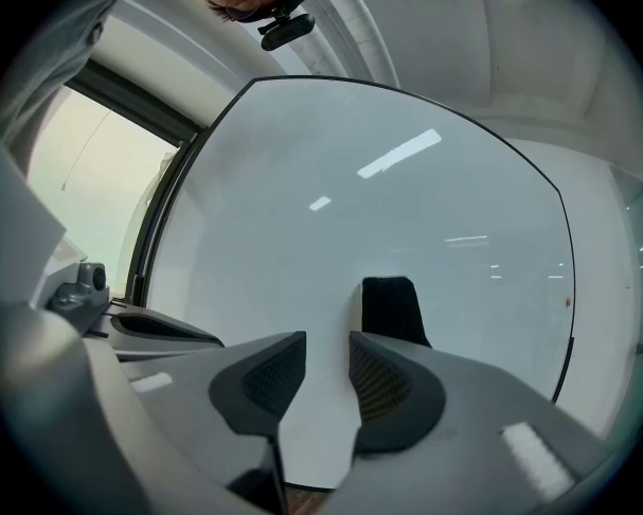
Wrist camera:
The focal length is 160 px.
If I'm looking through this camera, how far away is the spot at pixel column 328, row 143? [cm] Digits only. 24.0
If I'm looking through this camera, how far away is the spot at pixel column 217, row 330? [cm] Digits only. 19.9
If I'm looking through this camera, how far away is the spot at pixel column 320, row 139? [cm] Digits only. 24.2
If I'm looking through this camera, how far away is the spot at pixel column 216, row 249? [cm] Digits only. 21.8
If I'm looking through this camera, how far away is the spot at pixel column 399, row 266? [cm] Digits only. 20.4
